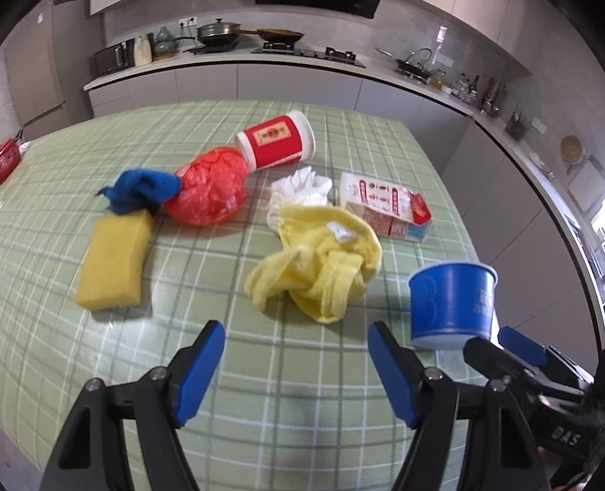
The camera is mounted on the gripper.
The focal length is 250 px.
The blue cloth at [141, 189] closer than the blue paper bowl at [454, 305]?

No.

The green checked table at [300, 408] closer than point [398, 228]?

Yes.

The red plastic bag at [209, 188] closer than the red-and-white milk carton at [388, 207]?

Yes.

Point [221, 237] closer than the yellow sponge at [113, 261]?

No.

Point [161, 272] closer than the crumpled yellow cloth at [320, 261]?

No.

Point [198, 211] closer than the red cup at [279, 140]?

Yes.

